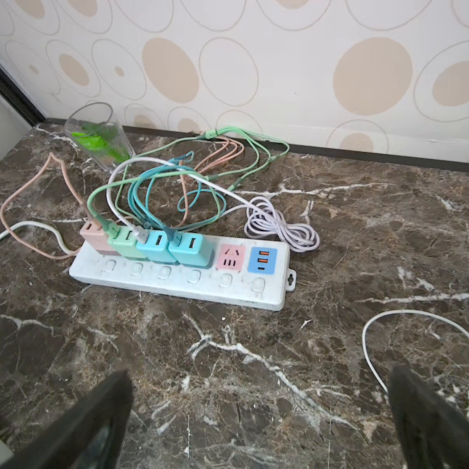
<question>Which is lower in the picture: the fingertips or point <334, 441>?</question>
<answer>Point <334, 441></answer>
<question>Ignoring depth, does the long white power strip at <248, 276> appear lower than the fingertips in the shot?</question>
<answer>No</answer>
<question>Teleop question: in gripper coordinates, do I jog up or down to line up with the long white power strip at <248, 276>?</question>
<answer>Down</answer>
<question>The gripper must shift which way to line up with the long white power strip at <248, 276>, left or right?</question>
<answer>Left</answer>
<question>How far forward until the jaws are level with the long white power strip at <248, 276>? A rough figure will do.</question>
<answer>20 centimetres</answer>
